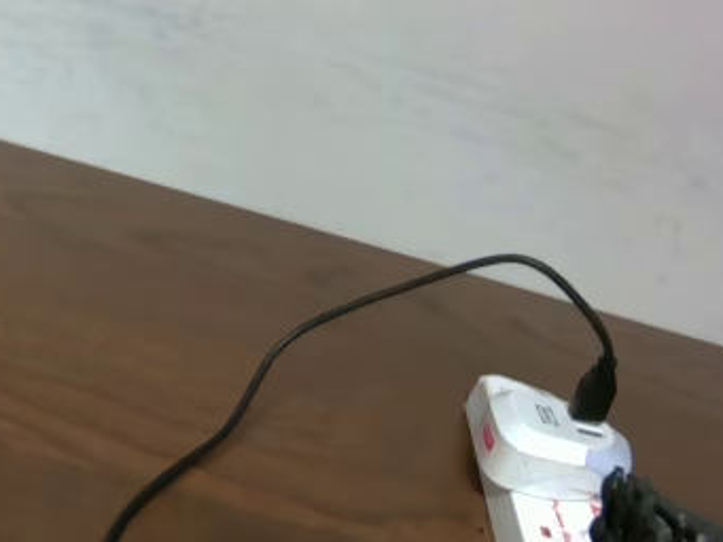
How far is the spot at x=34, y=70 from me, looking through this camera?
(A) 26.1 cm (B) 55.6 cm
B

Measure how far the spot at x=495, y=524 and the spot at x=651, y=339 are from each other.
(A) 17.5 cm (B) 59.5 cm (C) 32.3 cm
C

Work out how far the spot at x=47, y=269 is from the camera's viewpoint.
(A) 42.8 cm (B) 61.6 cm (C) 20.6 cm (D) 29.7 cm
A

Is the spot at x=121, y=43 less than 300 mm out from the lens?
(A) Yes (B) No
B

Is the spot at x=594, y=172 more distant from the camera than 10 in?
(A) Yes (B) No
A

